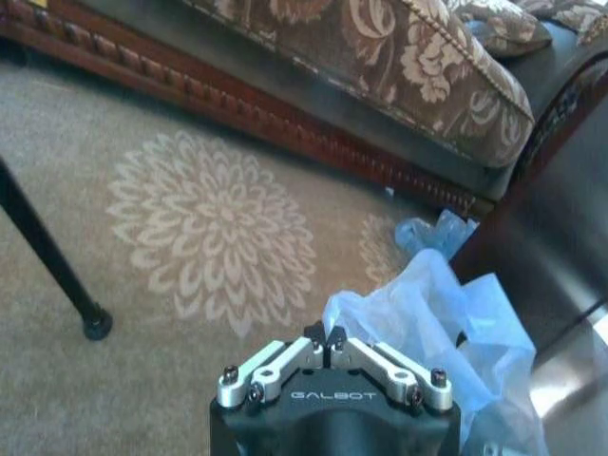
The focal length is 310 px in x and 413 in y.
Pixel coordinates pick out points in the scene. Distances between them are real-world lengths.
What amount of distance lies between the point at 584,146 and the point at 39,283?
91.8cm

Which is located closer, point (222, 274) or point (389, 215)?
point (222, 274)

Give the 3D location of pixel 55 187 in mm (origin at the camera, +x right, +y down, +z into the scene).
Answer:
(-420, -54, 510)

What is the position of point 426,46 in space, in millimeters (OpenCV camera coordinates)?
(270, -318, 708)

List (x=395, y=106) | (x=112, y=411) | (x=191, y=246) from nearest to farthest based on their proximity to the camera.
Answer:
(x=112, y=411)
(x=191, y=246)
(x=395, y=106)

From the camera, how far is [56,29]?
537 mm

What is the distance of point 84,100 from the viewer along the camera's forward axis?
64.8 centimetres

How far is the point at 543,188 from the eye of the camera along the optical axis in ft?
2.027

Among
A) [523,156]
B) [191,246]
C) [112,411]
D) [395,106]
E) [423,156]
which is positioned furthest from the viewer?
[523,156]

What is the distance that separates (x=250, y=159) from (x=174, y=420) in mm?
544

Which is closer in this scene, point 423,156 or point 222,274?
point 222,274

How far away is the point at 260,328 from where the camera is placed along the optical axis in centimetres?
56.3

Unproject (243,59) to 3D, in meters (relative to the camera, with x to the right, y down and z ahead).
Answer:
(-0.139, -0.276, 0.664)

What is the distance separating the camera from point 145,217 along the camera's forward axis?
56.8cm

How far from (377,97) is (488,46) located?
1.803 feet

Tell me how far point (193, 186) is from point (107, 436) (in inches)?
15.75

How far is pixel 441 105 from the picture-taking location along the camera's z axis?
0.801m

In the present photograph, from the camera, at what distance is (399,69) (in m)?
0.707

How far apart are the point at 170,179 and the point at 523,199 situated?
729 mm

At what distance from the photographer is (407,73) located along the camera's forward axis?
717mm

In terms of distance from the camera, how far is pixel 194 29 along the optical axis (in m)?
0.605

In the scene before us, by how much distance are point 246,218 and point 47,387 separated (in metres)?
0.413

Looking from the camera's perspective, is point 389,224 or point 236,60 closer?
point 236,60
